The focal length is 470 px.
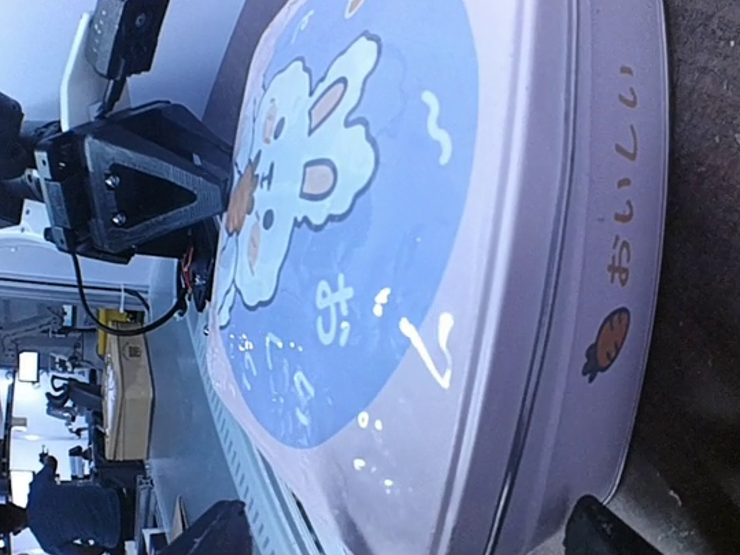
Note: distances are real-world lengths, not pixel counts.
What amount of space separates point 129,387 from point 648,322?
697mm

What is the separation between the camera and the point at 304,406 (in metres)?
0.12

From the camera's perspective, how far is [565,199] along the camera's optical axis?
0.257ft

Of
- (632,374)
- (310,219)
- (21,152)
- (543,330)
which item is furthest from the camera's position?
(21,152)

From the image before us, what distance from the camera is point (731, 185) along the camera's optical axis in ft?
0.30

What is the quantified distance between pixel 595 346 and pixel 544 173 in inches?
1.53

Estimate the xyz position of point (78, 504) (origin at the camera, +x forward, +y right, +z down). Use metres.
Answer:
(2.145, -1.732, 1.322)

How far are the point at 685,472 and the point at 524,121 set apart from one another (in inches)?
3.88

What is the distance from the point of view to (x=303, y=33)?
148 mm

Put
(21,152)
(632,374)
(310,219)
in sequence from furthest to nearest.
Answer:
(21,152) → (310,219) → (632,374)

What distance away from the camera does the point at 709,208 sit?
9.7cm

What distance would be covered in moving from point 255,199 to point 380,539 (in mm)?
117

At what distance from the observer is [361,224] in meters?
0.11

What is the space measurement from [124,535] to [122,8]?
2918 mm

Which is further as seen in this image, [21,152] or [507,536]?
[21,152]

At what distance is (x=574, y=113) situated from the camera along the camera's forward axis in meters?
0.08

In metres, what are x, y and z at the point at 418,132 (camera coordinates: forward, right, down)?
(0.093, 0.010, -0.030)

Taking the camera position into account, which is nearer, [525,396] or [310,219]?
[525,396]

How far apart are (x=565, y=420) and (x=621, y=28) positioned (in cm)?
9.0

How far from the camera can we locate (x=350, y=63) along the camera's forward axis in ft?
0.39

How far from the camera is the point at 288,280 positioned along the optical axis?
13.2cm

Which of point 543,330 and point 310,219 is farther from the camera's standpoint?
point 310,219

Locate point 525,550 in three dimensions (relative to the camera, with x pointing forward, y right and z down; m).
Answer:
(0.087, 0.034, 0.061)
